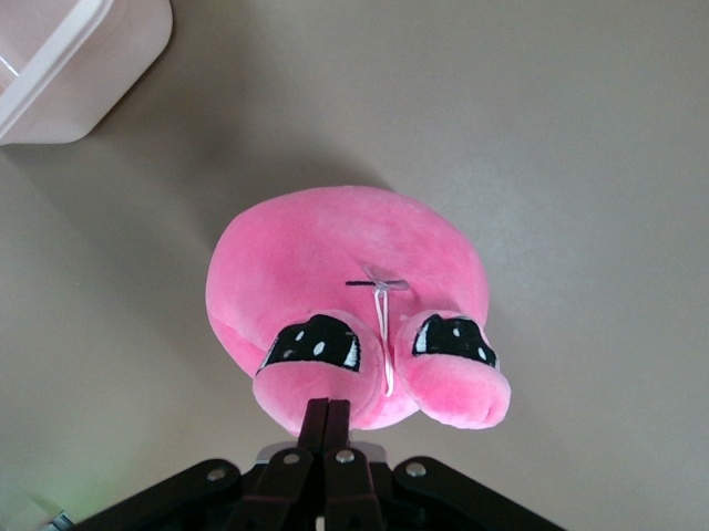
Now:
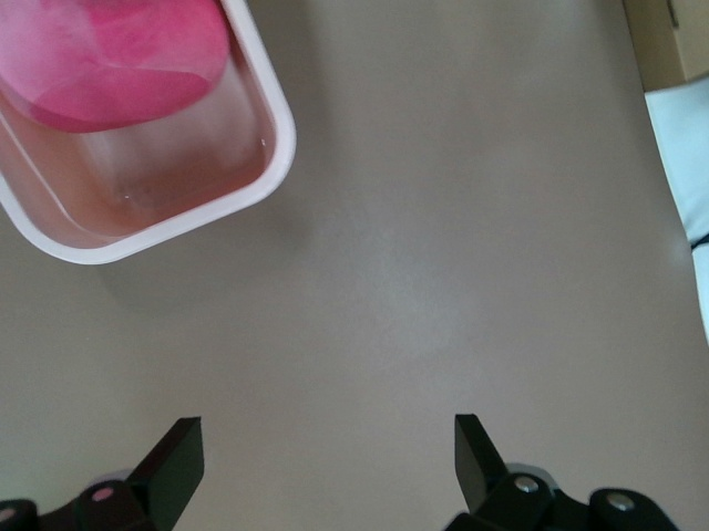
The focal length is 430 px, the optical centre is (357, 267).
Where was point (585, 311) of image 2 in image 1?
[641, 58]
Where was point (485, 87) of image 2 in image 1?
out of view
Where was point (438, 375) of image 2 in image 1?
[461, 211]
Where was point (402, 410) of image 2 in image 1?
hidden
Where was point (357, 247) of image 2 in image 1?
[305, 86]
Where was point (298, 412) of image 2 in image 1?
hidden
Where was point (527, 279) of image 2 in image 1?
[538, 44]
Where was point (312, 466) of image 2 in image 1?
hidden
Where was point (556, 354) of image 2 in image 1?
[617, 134]
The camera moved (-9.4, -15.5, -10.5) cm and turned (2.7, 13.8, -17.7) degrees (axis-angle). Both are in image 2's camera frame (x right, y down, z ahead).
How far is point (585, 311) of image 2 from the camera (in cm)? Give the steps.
Same point in image 1: (641, 58)
Lens distortion: small
Without the rotation = (641, 58) rotated by (-2.7, -13.8, 17.7) degrees = (547, 174)
Parallax in y = 174 - 311 = -137 px
Pixels from centre = 174 - 267 = -93 px
Depth = (focal length * move down - pixels from centre * move ahead) / parallax = (430 * (-15.5) - (-93) * (-10.5)) / (-137) = (-6665 - 976.5) / (-137) = -7641.5 / (-137) = 55.8 cm
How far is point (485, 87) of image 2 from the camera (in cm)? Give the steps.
Same point in image 1: out of view, so can't triangulate
Depth ~ 49.4 cm
